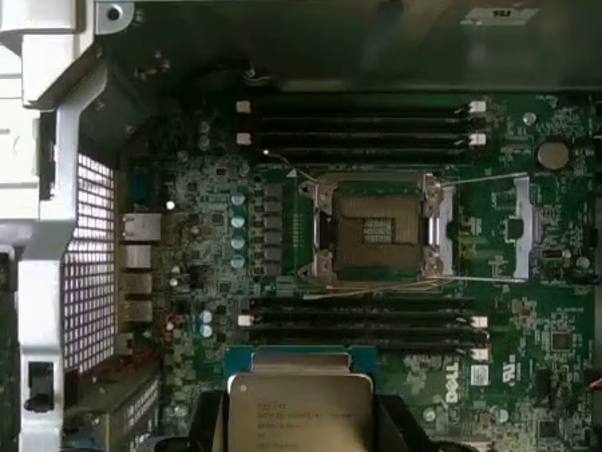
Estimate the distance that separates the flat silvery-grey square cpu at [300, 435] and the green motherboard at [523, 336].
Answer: 26.9 centimeters.
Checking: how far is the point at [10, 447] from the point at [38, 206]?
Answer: 18.1 centimeters.
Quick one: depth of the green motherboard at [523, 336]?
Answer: 35.7 centimeters.
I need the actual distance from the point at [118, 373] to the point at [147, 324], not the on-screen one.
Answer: 5.2 centimeters.
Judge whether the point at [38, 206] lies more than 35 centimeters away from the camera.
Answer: No.
